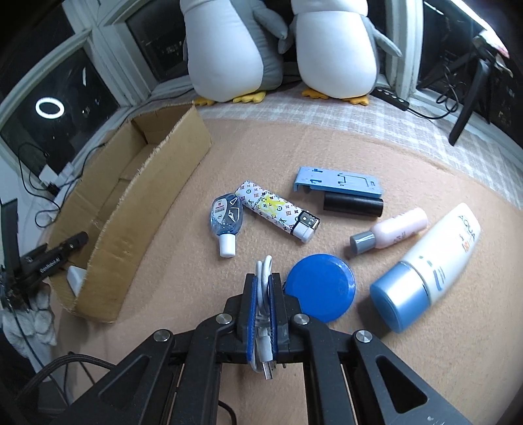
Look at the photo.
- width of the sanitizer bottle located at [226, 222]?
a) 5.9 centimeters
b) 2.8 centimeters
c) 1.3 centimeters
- b)
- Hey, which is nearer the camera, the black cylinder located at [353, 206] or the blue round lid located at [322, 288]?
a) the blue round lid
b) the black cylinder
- a)
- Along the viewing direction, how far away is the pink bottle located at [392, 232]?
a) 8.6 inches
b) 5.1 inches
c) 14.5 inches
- b)
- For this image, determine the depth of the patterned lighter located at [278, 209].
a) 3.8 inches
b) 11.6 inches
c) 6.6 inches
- c)
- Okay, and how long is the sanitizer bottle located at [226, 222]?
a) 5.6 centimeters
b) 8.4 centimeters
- a)
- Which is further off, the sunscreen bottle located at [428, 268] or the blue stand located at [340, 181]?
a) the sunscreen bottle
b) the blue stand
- b)
